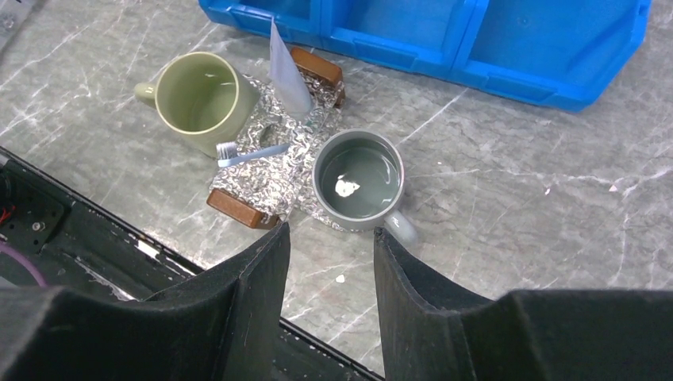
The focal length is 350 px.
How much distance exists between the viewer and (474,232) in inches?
15.85

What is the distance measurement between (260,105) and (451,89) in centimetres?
23.3

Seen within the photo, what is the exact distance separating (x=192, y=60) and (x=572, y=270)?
0.482m

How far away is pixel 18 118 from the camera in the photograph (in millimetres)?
467

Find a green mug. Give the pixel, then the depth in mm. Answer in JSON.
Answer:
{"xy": [202, 99], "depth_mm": 426}

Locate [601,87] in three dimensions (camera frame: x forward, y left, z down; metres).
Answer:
(0.335, -0.254, -0.099)

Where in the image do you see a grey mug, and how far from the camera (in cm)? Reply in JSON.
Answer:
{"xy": [359, 178], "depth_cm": 41.5}

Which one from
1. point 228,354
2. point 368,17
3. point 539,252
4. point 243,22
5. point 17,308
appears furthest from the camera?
point 368,17

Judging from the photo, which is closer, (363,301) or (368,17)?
(363,301)

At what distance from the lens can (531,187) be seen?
0.405 meters

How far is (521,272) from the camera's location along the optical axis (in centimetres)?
39.3

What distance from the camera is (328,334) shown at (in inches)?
15.69

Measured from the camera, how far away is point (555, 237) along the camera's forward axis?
396 millimetres

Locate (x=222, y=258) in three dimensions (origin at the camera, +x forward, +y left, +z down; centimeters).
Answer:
(42.0, 14.7, 8.5)

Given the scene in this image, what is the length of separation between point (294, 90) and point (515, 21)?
12.20 inches

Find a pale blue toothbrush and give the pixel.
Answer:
(252,156)

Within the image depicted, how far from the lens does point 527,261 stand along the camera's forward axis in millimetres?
394

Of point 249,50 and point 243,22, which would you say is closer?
point 243,22

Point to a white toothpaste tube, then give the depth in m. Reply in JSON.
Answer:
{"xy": [287, 75], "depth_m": 0.301}

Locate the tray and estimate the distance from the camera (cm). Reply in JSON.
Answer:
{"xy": [270, 186], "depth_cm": 35.9}

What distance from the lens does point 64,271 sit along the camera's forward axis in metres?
0.426

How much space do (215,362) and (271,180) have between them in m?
0.303
